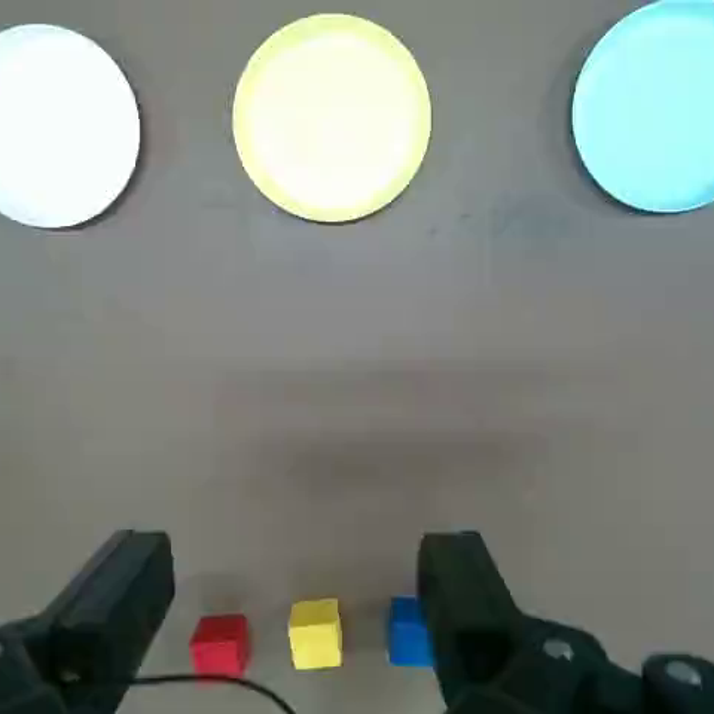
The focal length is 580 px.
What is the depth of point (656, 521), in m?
0.60
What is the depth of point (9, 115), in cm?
55.4
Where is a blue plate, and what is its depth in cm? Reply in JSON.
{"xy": [677, 100], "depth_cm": 53.5}
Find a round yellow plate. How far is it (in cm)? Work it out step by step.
Pixel: (333, 103)
Edge pixels: (234, 119), (430, 119)
Size in pixels = 430 − 234 = 196 px
Physical size ≈ 18.5 cm
Distance from the camera = focal length × physical size ÷ size in pixels = 580 × 18.5 ÷ 196 = 54.7 cm
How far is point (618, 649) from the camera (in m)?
0.63
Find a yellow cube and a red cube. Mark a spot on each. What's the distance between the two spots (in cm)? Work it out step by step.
Yellow cube: at (313, 621), depth ≈ 58.9 cm
Red cube: at (220, 638), depth ≈ 59.3 cm
Difference across the image ≈ 9.8 cm
Depth difference = 59.3 − 58.9 = 0.4 cm
Straight-line distance = √(difference across the image² + depth difference²) = √(9.8² + 0.4²) = 9.8 cm
